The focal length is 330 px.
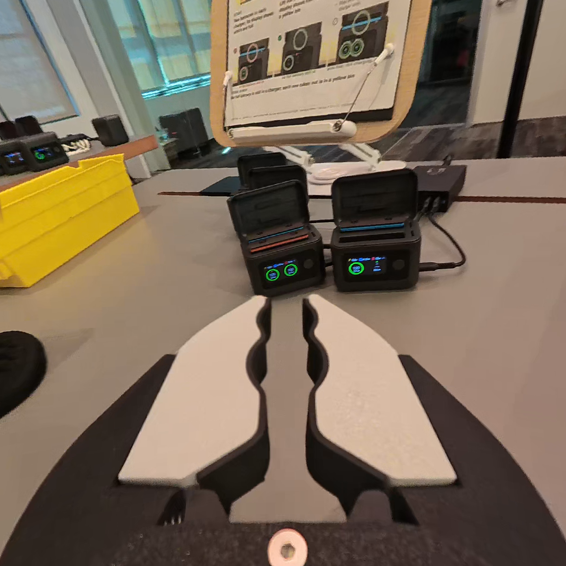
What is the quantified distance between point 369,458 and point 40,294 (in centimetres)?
51.1

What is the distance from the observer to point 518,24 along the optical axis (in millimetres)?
3021

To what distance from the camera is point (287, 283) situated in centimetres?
32.2

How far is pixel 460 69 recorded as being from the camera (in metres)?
4.635

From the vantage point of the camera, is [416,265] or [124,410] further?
[416,265]

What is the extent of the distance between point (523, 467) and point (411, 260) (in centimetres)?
16.9

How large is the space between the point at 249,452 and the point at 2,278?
522 millimetres

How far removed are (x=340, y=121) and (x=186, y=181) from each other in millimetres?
485

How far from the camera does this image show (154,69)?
472.4 cm

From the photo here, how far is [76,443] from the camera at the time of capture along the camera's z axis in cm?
6.7

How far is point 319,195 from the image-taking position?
21.65 inches

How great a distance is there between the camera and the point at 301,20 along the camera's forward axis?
465 mm

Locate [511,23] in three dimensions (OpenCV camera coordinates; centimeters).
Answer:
(193.9, -215.2, 303.7)

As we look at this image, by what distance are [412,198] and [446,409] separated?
0.269 meters

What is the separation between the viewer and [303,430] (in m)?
0.197

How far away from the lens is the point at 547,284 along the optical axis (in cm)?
26.8

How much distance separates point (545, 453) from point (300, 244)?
8.91 inches

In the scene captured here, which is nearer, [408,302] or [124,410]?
[124,410]

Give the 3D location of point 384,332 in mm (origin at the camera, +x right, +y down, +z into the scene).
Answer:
(82, 42, 258)

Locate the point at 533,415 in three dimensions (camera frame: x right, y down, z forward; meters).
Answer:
(0.144, 0.077, 0.177)
